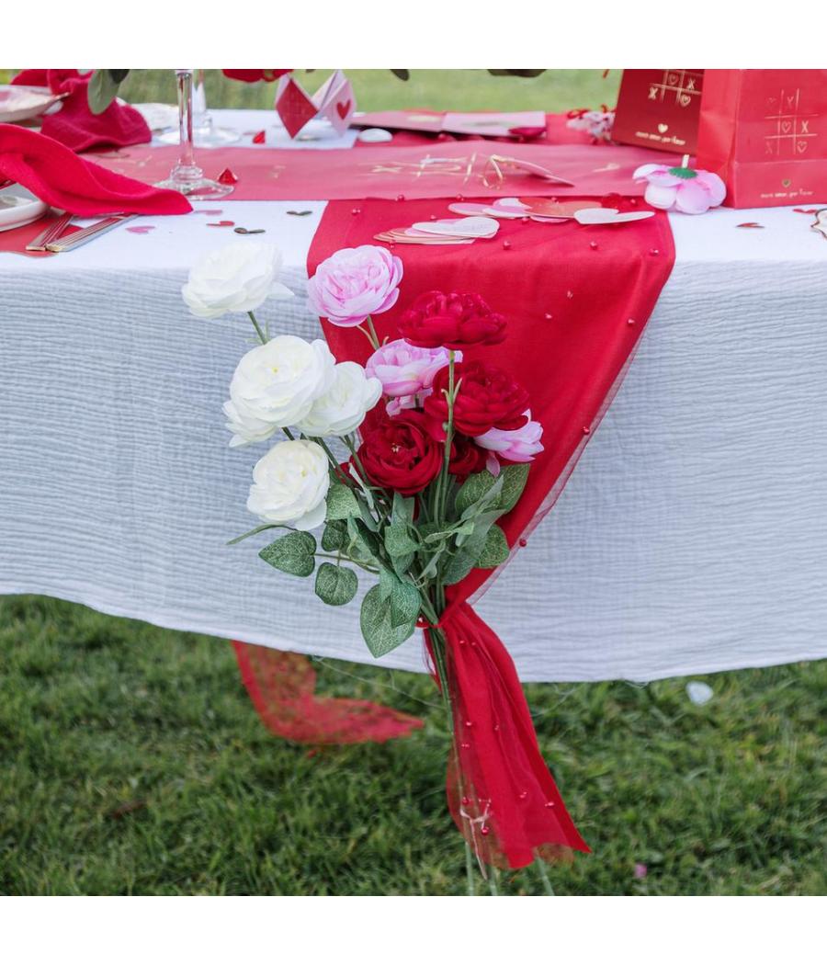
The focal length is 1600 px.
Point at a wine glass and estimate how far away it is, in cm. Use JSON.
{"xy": [186, 155], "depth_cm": 150.8}
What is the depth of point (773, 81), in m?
1.398
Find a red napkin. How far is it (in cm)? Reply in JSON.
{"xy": [80, 114], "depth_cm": 165.1}
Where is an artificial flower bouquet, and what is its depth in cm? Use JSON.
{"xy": [400, 502], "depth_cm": 120.9}
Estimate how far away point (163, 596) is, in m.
1.421
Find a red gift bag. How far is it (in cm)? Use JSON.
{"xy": [659, 109], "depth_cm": 160.9}
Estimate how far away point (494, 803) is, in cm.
135.5
